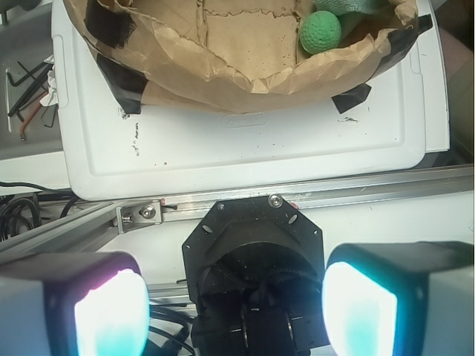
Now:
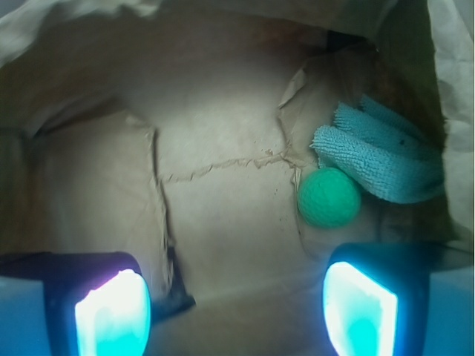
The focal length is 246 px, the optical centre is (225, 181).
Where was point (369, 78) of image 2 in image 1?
out of view
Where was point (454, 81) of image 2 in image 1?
out of view
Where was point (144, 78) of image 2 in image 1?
out of view
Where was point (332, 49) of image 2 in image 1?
out of view
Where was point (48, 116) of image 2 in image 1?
out of view
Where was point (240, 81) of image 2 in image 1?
out of view
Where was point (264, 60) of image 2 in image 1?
out of view
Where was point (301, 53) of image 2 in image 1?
out of view
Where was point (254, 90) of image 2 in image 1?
out of view
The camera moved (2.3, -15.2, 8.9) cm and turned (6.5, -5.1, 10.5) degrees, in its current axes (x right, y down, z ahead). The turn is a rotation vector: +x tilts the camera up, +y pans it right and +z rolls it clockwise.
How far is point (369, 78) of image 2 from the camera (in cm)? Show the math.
Match in image 1: out of view, so can't triangulate
Estimated depth ≈ 16.3 cm
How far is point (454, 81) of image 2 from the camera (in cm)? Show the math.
Match in image 1: out of view, so can't triangulate
Estimated depth ≈ 7.2 cm
